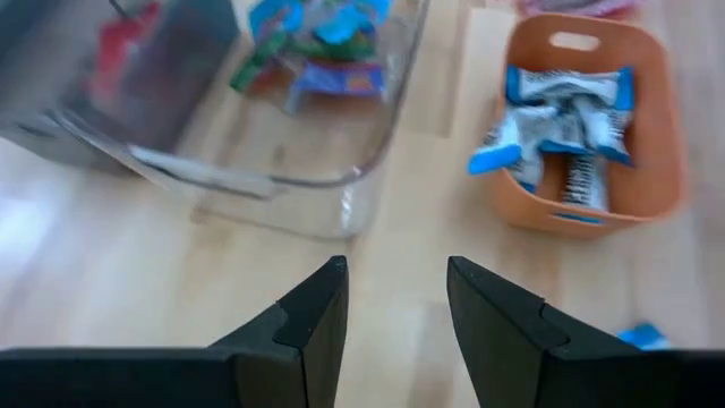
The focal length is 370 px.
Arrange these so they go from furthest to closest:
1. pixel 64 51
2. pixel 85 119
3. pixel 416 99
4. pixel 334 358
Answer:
pixel 64 51, pixel 416 99, pixel 85 119, pixel 334 358

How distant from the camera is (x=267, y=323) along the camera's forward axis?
0.216ft

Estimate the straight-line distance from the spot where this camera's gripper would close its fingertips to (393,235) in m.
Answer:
0.149

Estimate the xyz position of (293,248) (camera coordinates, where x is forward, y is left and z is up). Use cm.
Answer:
(25.5, 5.0, -2.9)

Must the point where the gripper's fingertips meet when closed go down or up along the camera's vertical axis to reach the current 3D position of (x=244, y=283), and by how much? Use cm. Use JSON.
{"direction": "down", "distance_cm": 3.2}

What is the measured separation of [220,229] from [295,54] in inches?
5.90

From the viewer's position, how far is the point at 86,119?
7.99 inches

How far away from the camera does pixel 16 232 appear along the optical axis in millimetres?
263

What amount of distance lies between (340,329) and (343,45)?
0.255 m

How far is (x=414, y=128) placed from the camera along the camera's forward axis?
0.965ft

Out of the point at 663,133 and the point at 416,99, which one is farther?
the point at 416,99

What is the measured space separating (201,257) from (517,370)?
23.4cm

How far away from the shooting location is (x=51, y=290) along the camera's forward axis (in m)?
0.245

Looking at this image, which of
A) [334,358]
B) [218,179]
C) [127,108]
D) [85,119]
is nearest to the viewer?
[334,358]

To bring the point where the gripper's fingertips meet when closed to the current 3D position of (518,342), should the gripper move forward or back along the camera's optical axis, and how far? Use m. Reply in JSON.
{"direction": "back", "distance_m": 0.043}

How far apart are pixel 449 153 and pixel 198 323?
214 millimetres

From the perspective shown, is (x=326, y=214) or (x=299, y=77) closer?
(x=326, y=214)

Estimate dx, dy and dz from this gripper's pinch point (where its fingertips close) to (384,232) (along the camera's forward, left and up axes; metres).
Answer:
(0.149, -0.003, 0.001)

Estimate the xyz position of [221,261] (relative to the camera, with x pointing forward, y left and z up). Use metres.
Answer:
(0.252, 0.099, -0.037)

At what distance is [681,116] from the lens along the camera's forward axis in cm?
29.5

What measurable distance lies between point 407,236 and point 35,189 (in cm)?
28.3

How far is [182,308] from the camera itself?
0.786 ft

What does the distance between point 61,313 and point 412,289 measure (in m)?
0.232

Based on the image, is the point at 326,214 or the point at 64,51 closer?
the point at 326,214

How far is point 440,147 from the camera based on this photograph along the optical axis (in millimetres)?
287

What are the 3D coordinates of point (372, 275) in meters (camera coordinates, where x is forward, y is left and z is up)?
(0.247, -0.004, -0.046)

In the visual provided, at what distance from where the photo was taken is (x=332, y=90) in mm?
279
